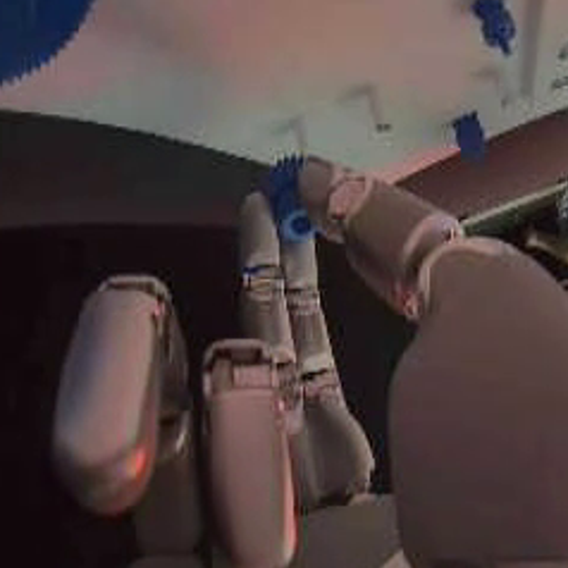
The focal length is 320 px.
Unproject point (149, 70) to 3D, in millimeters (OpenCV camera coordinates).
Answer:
(-51, -61, 106)

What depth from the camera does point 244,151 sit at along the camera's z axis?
18.2cm

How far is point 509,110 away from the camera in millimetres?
188

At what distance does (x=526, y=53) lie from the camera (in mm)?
126

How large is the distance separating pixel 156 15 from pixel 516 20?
148mm

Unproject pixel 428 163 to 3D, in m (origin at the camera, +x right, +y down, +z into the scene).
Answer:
(0.128, -0.091, 0.269)

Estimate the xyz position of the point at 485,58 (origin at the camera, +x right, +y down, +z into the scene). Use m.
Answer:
(0.099, -0.100, 0.134)

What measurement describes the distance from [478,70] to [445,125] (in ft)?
0.199

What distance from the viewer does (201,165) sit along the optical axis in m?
0.190

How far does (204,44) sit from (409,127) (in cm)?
14.9

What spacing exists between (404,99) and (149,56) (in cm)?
13.3

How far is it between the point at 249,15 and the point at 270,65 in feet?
0.087

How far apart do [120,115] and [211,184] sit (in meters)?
0.092

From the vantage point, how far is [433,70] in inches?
5.61

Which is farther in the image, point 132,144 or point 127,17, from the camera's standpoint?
point 132,144

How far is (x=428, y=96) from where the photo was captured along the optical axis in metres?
0.166

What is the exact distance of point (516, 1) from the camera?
9.4 centimetres

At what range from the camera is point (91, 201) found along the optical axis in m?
0.178

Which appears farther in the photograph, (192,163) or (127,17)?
(192,163)

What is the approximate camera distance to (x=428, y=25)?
11.1 centimetres
